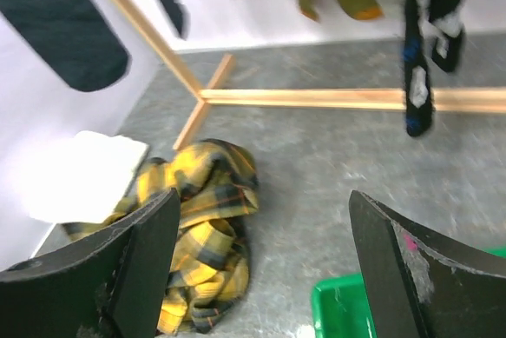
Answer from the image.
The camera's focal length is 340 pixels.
How far should the hand move laterally to line up with the plaid cloth located at x=201, y=238?
A: 8.9 cm right
B: 8.9 cm left
Answer: B
How far forward along the gripper's axis does the plaid cloth located at x=201, y=238 sit relative to the gripper's fingertips?
A: 8.3 cm
B: 5.2 cm
C: 20.8 cm
D: 13.1 cm
Answer: D
